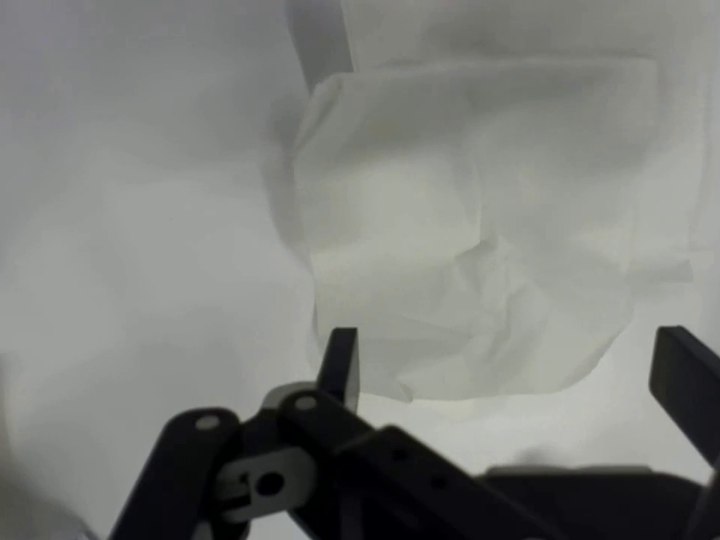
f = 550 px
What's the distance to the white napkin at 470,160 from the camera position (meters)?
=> Around 0.19 m
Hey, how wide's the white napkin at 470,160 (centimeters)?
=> Around 12 cm
